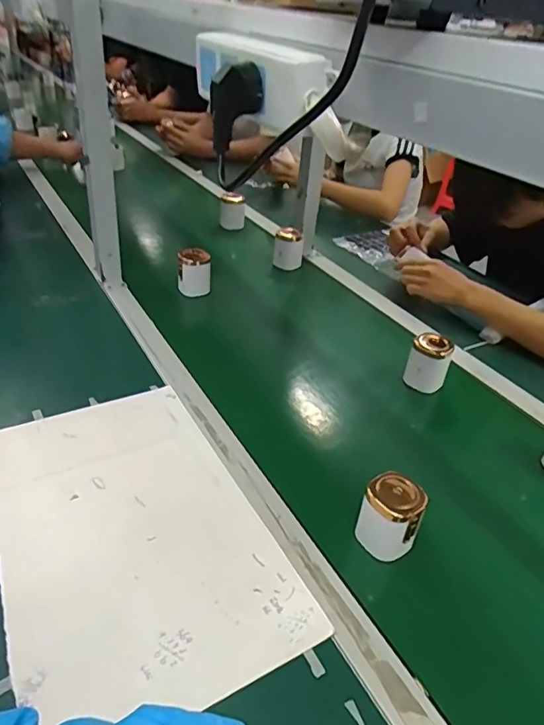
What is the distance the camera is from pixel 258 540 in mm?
552

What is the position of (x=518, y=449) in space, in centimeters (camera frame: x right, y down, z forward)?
(35.2, 12.4, 75.2)

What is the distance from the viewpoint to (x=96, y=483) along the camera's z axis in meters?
0.592

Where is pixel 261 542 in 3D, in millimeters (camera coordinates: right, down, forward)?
(-11, 188, 550)

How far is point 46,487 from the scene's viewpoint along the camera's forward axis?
0.588 m

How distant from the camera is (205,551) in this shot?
21.24 inches

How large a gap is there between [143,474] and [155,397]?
0.414 ft

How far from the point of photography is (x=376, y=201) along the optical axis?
1.338 m

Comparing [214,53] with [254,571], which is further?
[254,571]

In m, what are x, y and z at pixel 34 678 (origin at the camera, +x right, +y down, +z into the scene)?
(-0.191, 0.253, 0.422)

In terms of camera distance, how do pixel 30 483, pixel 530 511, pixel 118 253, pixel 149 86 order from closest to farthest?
pixel 30 483 < pixel 530 511 < pixel 118 253 < pixel 149 86

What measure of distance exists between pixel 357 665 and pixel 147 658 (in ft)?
0.588

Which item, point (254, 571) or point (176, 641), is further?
point (254, 571)

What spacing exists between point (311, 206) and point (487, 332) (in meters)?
0.448

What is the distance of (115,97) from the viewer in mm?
2491

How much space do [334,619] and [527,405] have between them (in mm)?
431

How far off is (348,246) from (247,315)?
29.2 cm

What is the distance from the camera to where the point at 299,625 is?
1.565 feet

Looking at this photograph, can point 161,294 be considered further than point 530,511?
Yes

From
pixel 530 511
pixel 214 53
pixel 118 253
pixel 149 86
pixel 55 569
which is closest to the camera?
pixel 214 53

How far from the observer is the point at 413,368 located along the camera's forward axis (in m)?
0.793

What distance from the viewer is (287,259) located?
112.4cm

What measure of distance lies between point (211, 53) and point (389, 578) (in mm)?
755
